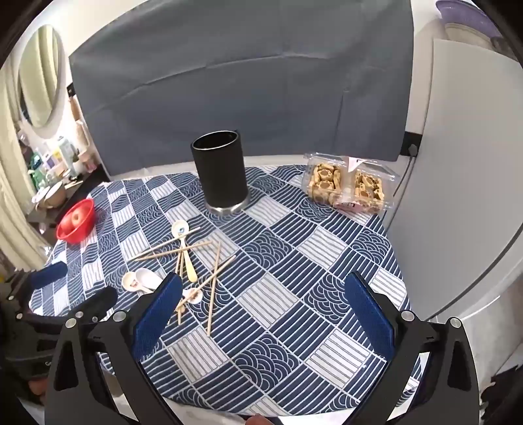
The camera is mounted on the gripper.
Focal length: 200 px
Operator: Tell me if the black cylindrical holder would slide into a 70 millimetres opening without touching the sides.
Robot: nope
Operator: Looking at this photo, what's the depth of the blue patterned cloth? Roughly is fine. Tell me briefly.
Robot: Depth: 245 millimetres.
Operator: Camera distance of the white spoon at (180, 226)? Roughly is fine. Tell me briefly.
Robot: Looks like 429 millimetres.
